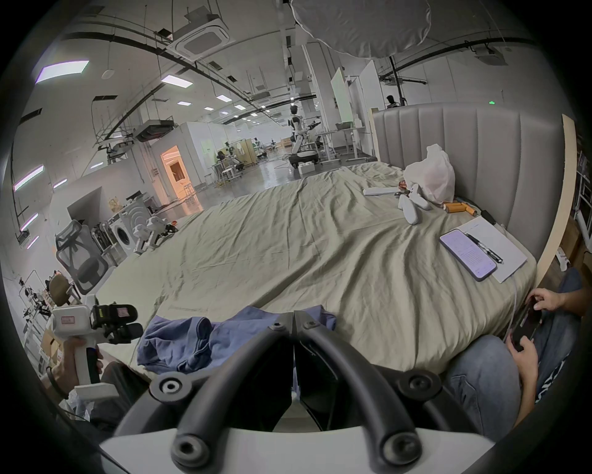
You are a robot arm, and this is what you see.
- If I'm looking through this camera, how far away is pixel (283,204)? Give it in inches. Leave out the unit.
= 31.3
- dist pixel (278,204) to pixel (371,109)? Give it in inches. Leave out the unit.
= 35.7
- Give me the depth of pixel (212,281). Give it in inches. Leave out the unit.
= 17.8
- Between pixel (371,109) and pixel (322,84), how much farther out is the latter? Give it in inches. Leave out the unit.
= 126.3
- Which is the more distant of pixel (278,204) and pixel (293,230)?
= pixel (278,204)
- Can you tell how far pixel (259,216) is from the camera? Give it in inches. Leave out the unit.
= 29.6
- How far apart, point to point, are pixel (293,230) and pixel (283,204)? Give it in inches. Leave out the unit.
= 10.2
